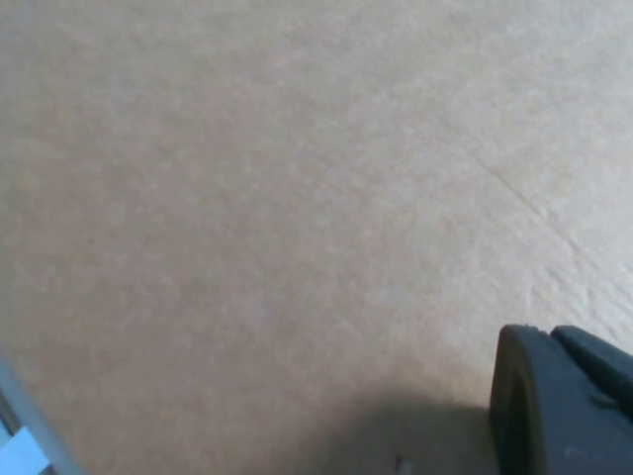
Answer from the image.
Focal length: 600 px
From this vantage point, how far off is the spot at (561, 134), in inches?
6.9 in

Say the depth of the spot at (111, 459). Give it in inches.
4.5 in

How much distance separates the camera from the spot at (116, 326), in inches?
5.0 in

How far from the camera would you say the spot at (52, 106) is, in inches?
6.2 in

Looking at this photo, what's the depth of the spot at (414, 364), in inches?
5.2 in

Can you tell how far the spot at (280, 333) is from the camera, in inches?
5.2 in

Estimate the distance that separates the spot at (280, 333) and the spot at (561, 134). Give it in inches.
4.0 in

